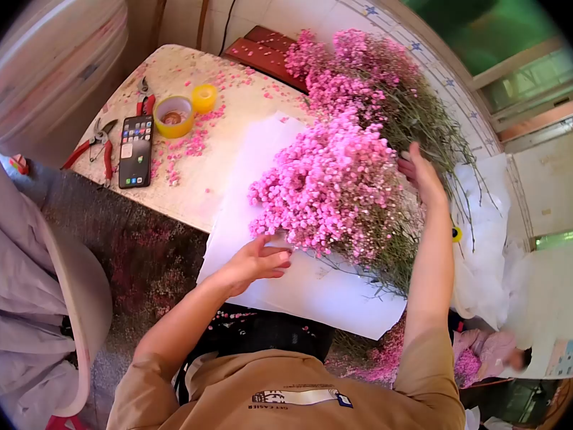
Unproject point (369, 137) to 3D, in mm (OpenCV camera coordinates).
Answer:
(146, -139, 356)

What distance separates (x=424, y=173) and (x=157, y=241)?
1.015 meters

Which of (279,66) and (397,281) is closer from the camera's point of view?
(397,281)

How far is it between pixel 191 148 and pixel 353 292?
51.0 cm

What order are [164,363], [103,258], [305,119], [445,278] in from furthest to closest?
[103,258] > [305,119] > [445,278] > [164,363]

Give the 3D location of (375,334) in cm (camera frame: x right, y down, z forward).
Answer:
(28.6, 37.8, 58.9)

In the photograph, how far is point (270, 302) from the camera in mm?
488

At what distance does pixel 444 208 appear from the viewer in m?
0.349

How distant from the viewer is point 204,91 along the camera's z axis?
43.6 centimetres

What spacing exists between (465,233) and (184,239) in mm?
1271

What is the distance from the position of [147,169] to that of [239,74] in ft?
1.227

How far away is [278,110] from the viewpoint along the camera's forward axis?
0.550m

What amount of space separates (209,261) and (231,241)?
0.211ft

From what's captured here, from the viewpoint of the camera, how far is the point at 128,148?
368 mm

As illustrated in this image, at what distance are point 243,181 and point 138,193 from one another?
0.230 metres

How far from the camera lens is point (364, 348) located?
1126 millimetres

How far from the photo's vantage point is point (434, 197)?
365mm

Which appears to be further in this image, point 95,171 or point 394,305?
point 394,305

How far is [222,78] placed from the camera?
1.667 feet

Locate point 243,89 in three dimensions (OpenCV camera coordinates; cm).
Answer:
(-11.7, -34.3, 52.3)

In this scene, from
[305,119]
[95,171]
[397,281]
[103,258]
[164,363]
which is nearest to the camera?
[164,363]

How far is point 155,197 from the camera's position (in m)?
0.396

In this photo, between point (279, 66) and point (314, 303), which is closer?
point (314, 303)
